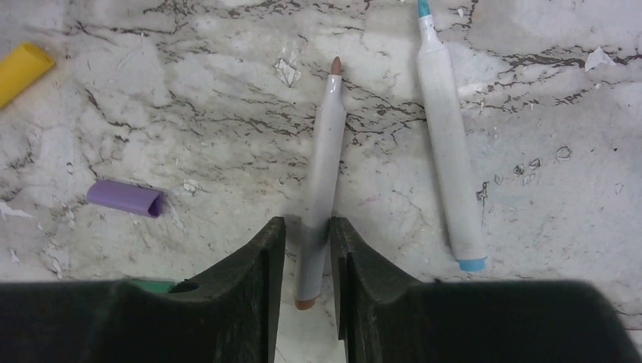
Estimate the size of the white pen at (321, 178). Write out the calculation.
Real span ≈ 11.6 cm
Opposite edges: (303, 309), (339, 57)
Span in the image = √((339 − 303)² + (309 − 57)²) = 255 px
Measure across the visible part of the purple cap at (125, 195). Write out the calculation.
Real span ≈ 1.2 cm
Opposite edges: (122, 210), (128, 184)
Span in the image = √((128 − 122)² + (210 − 184)²) = 27 px
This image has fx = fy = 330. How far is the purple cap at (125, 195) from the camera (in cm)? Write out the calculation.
Distance from the camera = focal length × real span / span in the image = 330 × 1.2 / 27 = 14.7 cm
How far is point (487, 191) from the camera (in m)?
0.143
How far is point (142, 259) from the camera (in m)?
0.165
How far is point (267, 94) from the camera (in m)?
0.140
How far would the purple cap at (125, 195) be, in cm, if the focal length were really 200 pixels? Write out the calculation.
Distance from the camera = focal length × real span / span in the image = 200 × 1.2 / 27 = 8.9 cm
